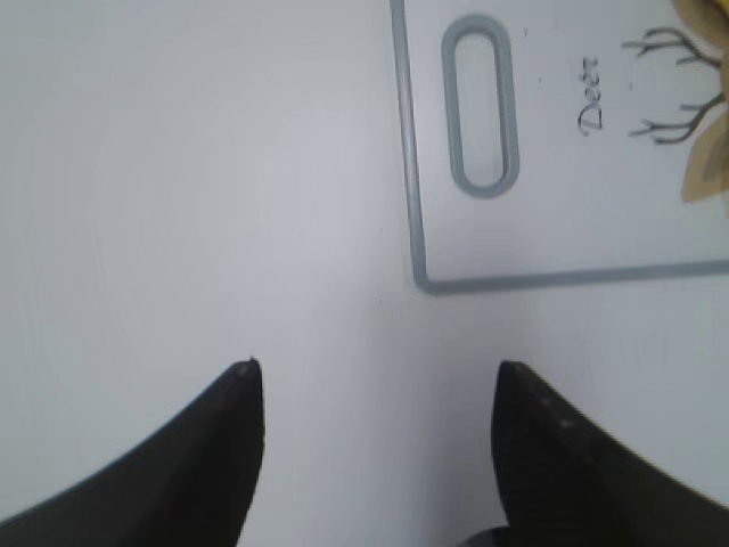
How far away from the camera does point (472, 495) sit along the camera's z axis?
34.6 centimetres

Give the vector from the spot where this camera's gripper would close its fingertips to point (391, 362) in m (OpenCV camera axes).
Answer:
(0.012, 0.033, 0.225)

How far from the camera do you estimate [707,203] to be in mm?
328

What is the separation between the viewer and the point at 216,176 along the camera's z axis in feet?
1.13

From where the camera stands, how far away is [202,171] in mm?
345

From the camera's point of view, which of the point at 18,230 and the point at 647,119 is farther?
the point at 18,230

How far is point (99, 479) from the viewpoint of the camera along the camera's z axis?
7.5cm

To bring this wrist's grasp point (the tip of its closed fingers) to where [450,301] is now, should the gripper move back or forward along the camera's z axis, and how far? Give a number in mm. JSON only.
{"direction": "forward", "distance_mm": 222}

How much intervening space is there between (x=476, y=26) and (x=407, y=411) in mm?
235

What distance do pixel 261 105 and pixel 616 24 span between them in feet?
0.70

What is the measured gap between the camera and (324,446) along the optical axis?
34.9 cm

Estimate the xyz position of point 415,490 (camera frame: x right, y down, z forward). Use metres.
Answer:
(0.029, 0.144, 0.347)

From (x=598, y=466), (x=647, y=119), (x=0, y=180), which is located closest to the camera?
(x=598, y=466)

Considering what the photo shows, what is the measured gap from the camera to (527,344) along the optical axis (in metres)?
0.34

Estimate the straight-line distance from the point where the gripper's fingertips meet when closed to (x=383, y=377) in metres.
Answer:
0.23

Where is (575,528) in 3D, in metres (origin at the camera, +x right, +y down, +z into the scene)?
(0.031, 0.040, 0.084)

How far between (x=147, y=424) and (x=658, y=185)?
0.34 meters

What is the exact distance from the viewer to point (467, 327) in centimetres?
34.3

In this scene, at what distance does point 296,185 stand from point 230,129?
5.3cm

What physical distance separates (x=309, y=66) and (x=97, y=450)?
273 mm

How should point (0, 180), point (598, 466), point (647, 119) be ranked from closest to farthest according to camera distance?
point (598, 466), point (647, 119), point (0, 180)

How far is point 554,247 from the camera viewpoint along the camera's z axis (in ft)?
1.09

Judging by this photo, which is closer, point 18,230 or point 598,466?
point 598,466

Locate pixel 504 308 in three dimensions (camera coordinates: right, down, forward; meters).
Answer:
(0.083, 0.031, 0.341)

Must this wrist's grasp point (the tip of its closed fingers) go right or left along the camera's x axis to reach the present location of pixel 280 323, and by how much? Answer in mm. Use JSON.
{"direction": "left", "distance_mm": 56}

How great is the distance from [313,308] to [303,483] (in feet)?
0.36

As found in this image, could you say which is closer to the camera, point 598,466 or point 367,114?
point 598,466
